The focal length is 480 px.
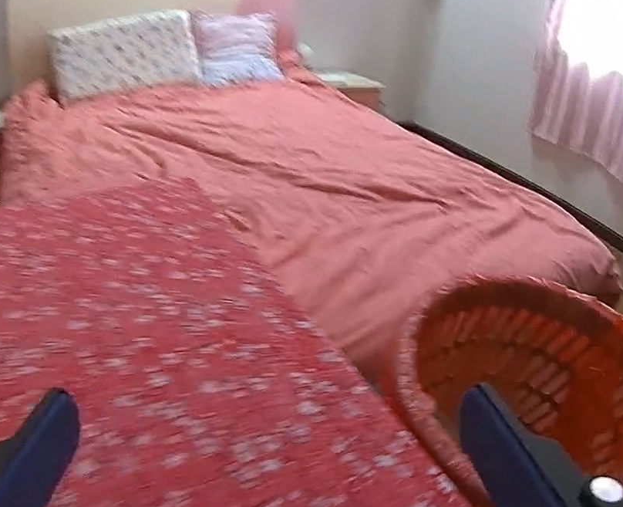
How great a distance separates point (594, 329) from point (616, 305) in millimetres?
956

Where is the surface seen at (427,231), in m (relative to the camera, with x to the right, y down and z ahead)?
(0.254, -0.048, 1.021)

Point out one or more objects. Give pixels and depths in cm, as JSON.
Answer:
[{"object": "floral cloth", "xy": [5, 349], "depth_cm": 28.6}]

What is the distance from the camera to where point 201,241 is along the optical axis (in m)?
0.44

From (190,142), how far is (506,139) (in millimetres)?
2024

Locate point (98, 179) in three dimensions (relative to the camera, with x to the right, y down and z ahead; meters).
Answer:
(-0.546, -0.195, 1.128)

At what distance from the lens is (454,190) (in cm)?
125.6

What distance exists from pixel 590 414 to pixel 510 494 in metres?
0.43

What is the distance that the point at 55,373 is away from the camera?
27.7 cm

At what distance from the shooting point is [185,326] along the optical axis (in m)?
0.34

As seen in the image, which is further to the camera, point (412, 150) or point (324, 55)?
point (324, 55)

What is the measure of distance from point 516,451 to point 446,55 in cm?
322.6

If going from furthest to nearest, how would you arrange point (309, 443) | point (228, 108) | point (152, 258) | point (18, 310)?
point (228, 108)
point (152, 258)
point (18, 310)
point (309, 443)

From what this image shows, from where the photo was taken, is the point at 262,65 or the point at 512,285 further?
the point at 262,65

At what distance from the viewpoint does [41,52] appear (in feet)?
5.71

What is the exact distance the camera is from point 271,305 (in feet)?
1.21

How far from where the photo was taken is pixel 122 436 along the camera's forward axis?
0.25 meters

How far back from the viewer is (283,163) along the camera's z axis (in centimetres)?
132.6
